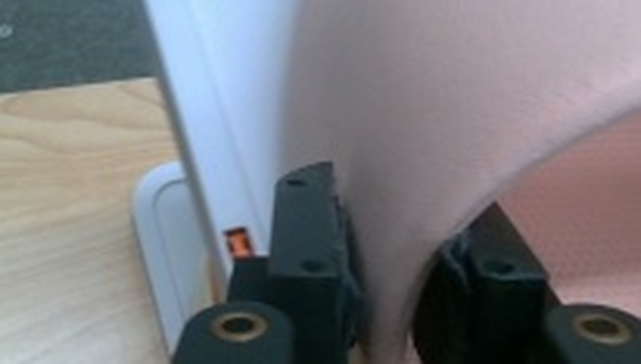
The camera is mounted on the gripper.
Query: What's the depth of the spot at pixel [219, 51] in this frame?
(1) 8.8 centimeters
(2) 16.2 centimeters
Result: 2
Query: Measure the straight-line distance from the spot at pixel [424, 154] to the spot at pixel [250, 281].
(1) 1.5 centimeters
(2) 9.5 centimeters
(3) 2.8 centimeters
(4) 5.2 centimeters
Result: 3
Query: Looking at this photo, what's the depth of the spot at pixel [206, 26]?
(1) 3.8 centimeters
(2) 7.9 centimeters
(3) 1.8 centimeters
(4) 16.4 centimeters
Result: 4
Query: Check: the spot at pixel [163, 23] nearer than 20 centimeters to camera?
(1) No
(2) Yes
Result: 2
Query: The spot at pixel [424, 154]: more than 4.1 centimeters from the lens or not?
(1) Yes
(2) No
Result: 1
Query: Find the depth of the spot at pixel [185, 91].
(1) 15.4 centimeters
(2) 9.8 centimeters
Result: 1
